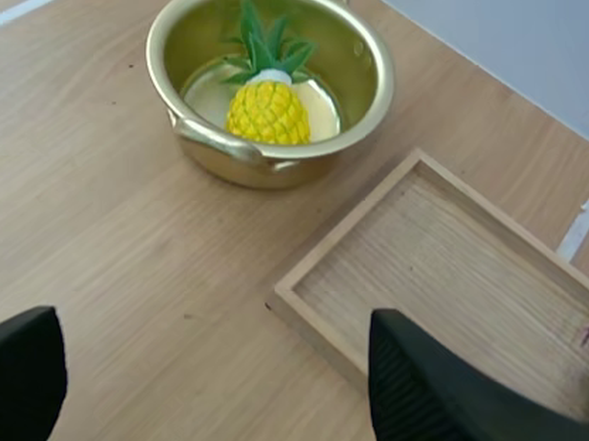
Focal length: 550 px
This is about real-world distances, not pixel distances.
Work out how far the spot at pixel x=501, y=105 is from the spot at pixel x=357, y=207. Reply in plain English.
That's roughly 200 mm.
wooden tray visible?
Yes.
